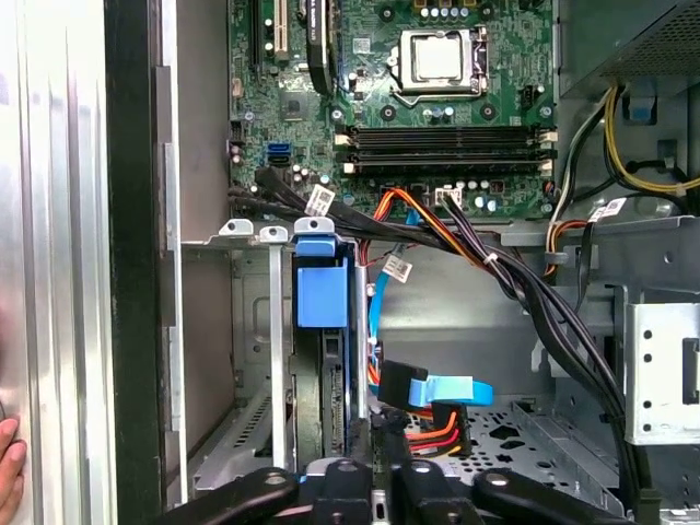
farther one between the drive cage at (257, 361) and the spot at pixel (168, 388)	The drive cage at (257, 361).
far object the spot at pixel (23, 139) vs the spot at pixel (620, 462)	The spot at pixel (23, 139).
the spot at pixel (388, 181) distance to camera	12.8 inches.
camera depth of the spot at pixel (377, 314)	11.2 inches.
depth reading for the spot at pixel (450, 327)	13.6 inches.
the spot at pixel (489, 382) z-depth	13.6 inches.
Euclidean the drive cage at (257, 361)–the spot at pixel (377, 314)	4.6 inches.
